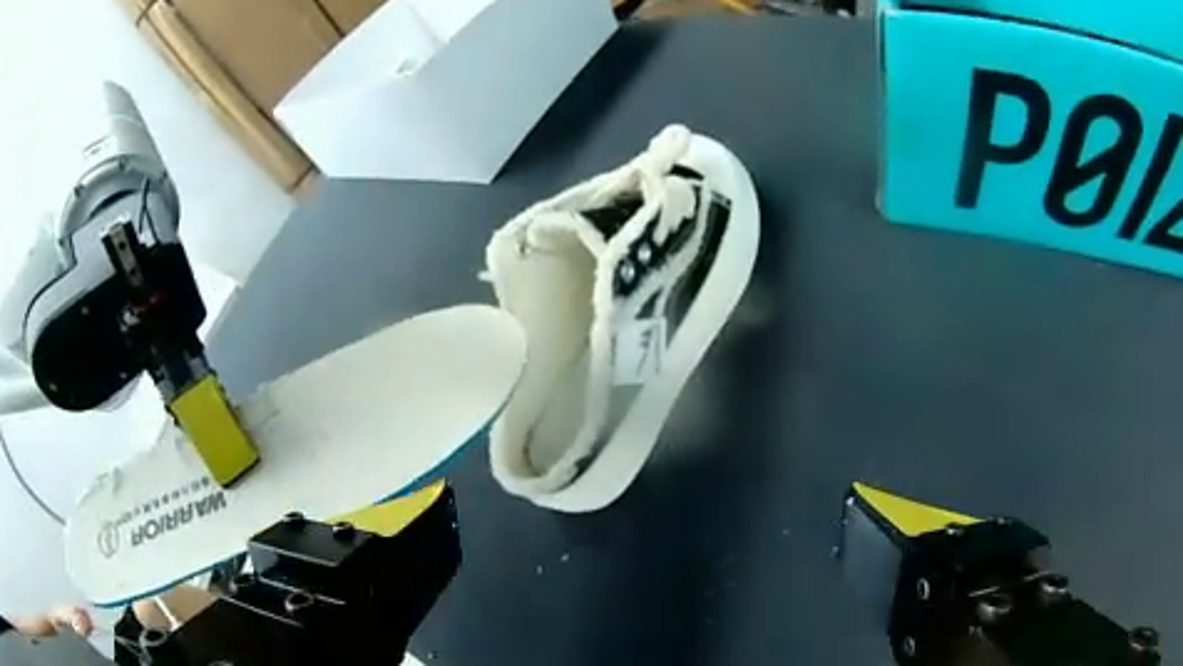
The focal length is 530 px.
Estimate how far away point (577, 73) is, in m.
0.56
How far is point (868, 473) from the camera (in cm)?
24.7
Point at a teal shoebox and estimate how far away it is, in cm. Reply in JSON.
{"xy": [1057, 142], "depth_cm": 21.0}
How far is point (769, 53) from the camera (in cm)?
47.6
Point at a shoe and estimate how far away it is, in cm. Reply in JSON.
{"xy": [620, 274], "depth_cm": 24.9}
